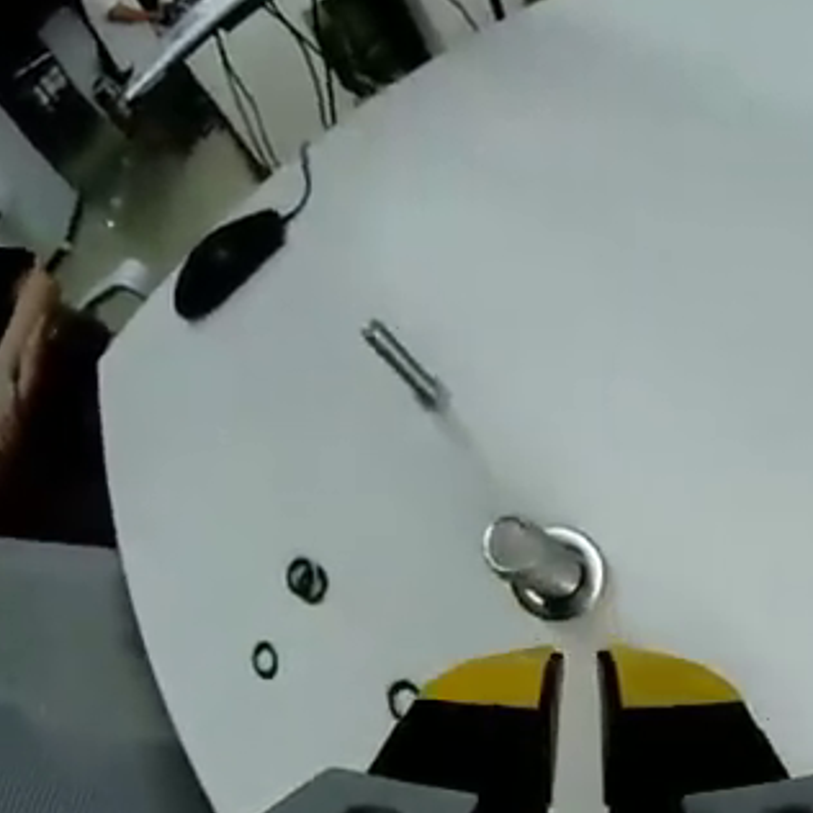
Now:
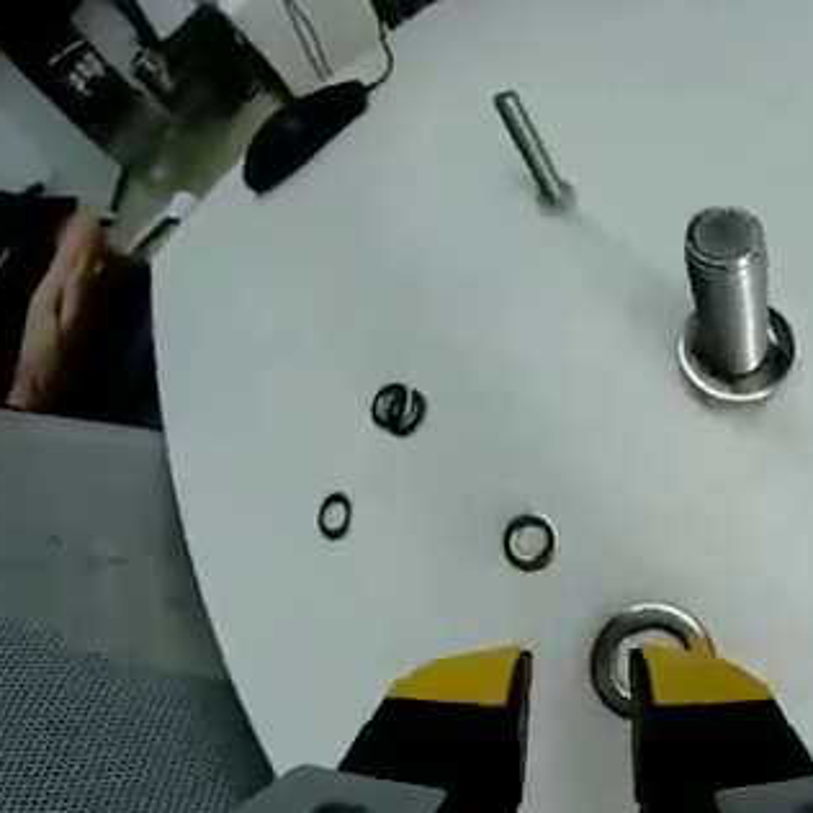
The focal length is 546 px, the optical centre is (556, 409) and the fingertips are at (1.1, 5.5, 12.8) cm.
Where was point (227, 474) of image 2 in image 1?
[176, 605]
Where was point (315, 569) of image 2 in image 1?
[254, 697]
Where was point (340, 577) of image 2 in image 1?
[276, 706]
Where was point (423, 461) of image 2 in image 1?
[335, 624]
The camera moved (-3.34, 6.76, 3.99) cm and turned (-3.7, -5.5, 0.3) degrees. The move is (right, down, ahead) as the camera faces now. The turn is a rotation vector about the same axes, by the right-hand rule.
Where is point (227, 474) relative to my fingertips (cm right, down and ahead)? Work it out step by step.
In image 1: (176, 605)
Lens distortion: too large to triangulate
Depth ≈ 23.5 cm
Right of the camera ≈ -16.4 cm
Down from the camera ≈ 3.3 cm
Offset = (right, down, depth) - fingertips = (-16.4, 3.3, 23.5) - (1.1, 5.5, 12.8) = (-17.5, -2.2, 10.7) cm
Would the fingertips close on that exact spot? no
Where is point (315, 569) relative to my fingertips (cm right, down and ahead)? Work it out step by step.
In image 1: (254, 697)
Lens distortion: too large to triangulate
Depth ≈ 19.4 cm
Right of the camera ≈ -9.6 cm
Down from the camera ≈ 6.3 cm
Offset = (right, down, depth) - fingertips = (-9.6, 6.3, 19.4) - (1.1, 5.5, 12.8) = (-10.7, 0.8, 6.6) cm
Would the fingertips close on that exact spot? no
